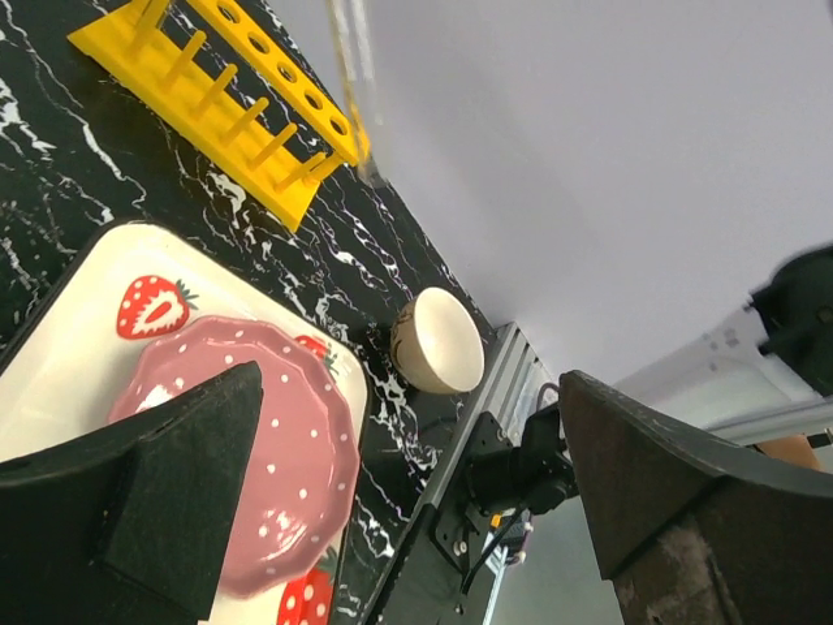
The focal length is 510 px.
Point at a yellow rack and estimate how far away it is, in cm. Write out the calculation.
Location: (125, 39)
Edges: (182, 135), (267, 35)
Size in pixels = √((267 - 182)² + (135 - 35)²) = 131 px
True size ≈ 11.7 cm
Depth = focal length · true size / size in pixels = 510 · 11.7 / 131 = 45.5 cm
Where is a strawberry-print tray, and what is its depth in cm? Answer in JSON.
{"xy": [139, 285], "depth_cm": 36.7}
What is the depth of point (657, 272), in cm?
70.2
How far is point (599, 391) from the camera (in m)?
0.125
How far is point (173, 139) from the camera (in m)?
0.446
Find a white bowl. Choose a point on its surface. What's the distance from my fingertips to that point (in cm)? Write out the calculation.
Where the fingertips would meet: pixel (411, 383), depth ≈ 14.9 cm
White bowl: pixel (435, 337), depth ≈ 56.4 cm
Ahead = object depth - fingertip depth = 56.4 - 14.9 = 41.5 cm
Right of the fingertips ≈ 2.1 cm
Down from the fingertips ≈ 0.4 cm
Total distance = √(ahead² + right² + down²) = √(41.5² + 2.1² + 0.4²) = 41.6 cm
